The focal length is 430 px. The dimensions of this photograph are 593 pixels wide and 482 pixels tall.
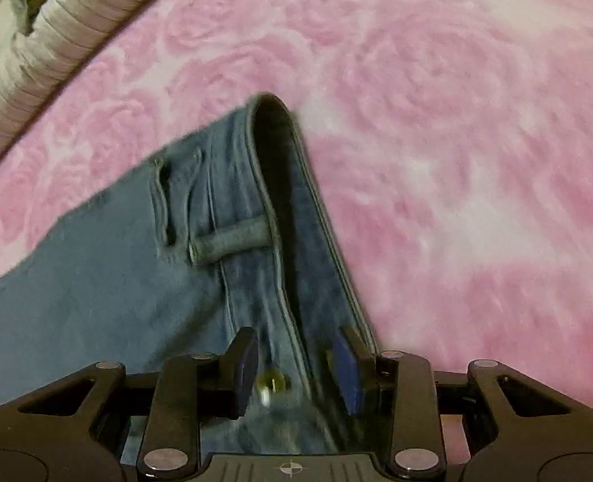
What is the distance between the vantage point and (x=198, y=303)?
0.781ft

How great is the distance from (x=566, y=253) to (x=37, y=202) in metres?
0.482

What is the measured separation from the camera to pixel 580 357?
0.458 feet

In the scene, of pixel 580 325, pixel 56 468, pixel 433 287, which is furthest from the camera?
pixel 433 287

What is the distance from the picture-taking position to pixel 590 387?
133mm

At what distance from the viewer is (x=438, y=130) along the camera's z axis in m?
0.211

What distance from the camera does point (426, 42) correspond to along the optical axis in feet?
0.764

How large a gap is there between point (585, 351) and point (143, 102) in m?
0.380

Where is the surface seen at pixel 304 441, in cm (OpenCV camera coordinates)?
(0.3, 8.3, 16.4)

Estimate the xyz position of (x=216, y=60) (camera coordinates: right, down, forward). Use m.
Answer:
(-0.066, -0.149, 0.327)

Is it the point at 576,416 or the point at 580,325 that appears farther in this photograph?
the point at 580,325

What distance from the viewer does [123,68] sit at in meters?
0.408

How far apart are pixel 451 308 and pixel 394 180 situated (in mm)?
73

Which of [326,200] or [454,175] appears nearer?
[454,175]

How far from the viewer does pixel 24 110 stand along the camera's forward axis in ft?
1.605

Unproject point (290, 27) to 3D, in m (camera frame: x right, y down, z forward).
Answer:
(-0.004, -0.161, 0.296)

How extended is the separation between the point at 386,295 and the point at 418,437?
0.133 meters

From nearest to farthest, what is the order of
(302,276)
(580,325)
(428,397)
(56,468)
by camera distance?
(56,468)
(428,397)
(580,325)
(302,276)

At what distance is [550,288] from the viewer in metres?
0.156

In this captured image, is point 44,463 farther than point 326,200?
No

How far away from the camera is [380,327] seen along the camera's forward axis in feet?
0.628

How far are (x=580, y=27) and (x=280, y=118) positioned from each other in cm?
19.2

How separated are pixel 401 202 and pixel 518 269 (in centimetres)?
6.8
